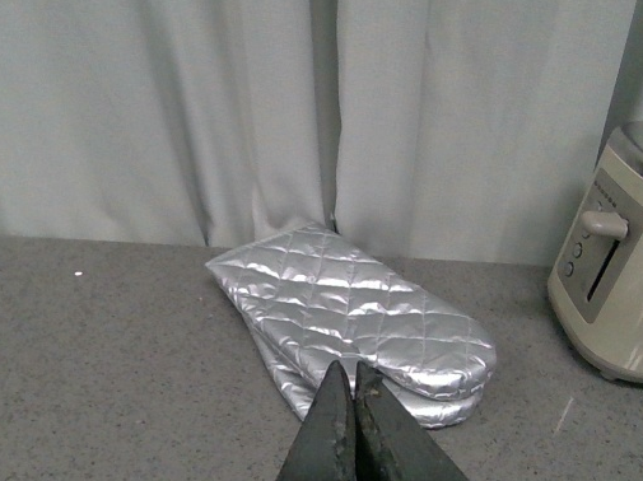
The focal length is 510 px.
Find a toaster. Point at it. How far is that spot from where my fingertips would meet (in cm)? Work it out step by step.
Where the fingertips would meet: pixel (343, 377), depth: about 10.2 cm
Toaster: pixel (625, 276), depth: about 39.6 cm
Ahead = object depth - fingertip depth = 39.6 - 10.2 = 29.4 cm
Right of the fingertips: about 25.2 cm
Down from the fingertips: about -2.5 cm
Total distance = sqrt(ahead^2 + right^2 + down^2) = sqrt(29.4^2 + 25.2^2 + (-2.5)^2) = 38.8 cm
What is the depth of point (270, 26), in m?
0.45
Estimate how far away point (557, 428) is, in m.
0.41
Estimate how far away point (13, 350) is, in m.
0.46
